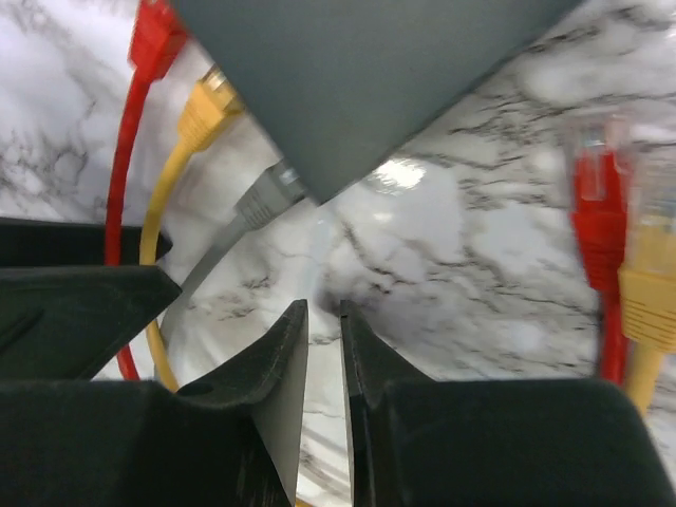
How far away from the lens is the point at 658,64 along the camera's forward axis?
86mm

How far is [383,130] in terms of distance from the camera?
3.64 inches

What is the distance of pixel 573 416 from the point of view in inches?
1.25

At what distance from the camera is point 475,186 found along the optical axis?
11.3 centimetres

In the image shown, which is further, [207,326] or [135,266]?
[207,326]

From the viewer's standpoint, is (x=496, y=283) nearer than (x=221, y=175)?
Yes

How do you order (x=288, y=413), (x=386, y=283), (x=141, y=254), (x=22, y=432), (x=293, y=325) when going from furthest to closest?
(x=141, y=254) > (x=386, y=283) > (x=293, y=325) > (x=288, y=413) > (x=22, y=432)

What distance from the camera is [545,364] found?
0.13m

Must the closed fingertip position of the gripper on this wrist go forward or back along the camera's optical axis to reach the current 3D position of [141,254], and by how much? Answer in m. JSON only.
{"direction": "forward", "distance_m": 0.022}

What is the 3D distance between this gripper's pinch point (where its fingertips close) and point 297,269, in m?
0.02

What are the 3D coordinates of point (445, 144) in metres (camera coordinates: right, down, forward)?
(0.028, -0.030, 0.112)

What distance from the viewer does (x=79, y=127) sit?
0.583 ft

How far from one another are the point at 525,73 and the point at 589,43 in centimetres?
1.4

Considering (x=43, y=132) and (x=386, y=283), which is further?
(x=43, y=132)

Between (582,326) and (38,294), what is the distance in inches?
5.84

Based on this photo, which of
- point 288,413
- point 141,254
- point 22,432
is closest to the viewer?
point 22,432

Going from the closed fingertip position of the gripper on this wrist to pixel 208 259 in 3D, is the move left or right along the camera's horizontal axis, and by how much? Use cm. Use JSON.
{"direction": "left", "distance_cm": 5.0}

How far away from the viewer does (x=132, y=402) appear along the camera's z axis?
33 millimetres

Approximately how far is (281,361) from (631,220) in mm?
87

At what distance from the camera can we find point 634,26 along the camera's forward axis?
8.5 centimetres

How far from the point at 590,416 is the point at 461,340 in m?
0.11

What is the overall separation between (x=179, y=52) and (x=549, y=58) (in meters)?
0.11

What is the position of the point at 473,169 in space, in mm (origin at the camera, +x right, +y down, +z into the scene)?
(36, -23, 112)

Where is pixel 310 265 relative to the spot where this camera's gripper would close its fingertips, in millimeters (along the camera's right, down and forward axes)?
(-5, -16, 3)

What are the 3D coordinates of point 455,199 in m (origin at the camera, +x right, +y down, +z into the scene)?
(0.033, -0.016, 0.117)

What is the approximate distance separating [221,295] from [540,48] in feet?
0.48

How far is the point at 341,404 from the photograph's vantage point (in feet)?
0.58
